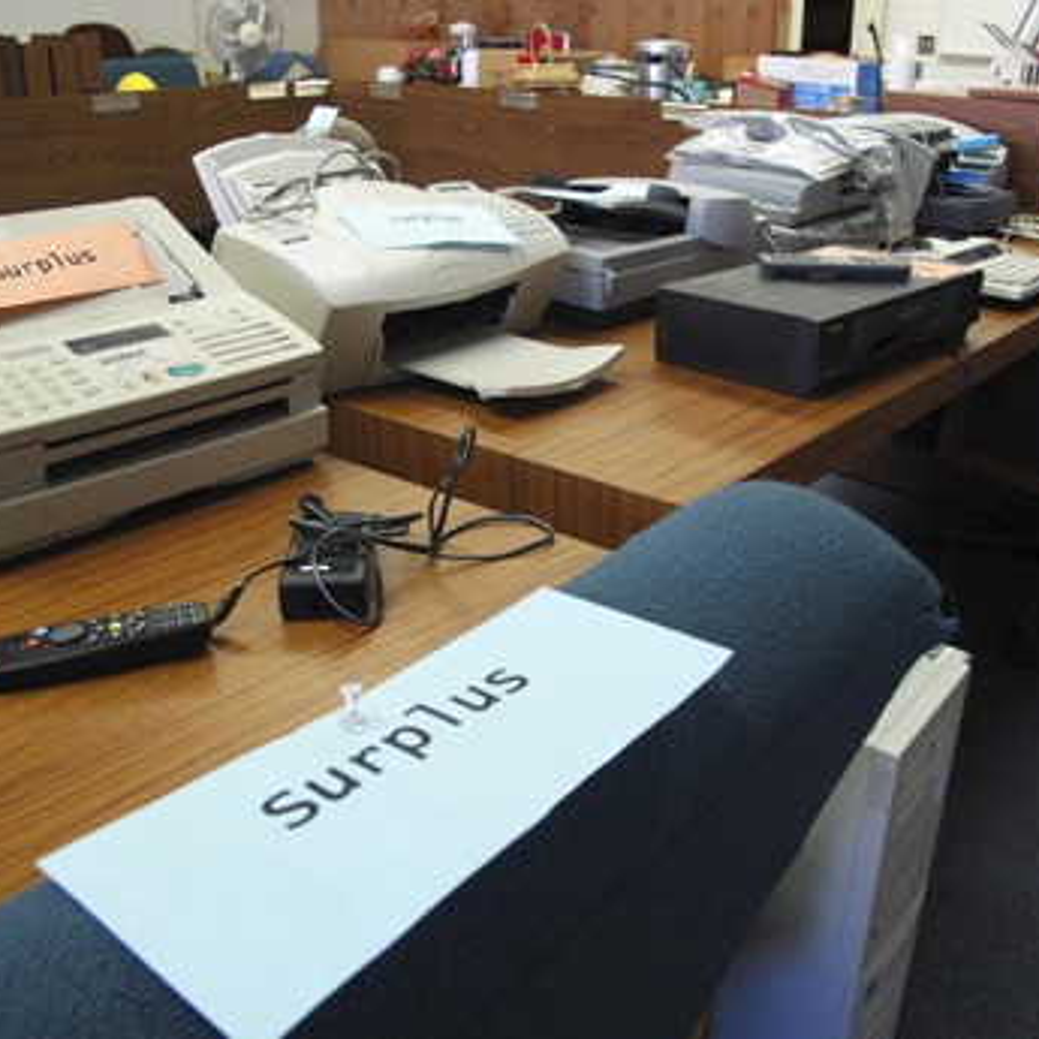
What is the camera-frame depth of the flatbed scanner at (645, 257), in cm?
163.4
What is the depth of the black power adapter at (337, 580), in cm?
83.2
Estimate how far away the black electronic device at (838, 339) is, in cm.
134.6
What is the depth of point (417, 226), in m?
1.298
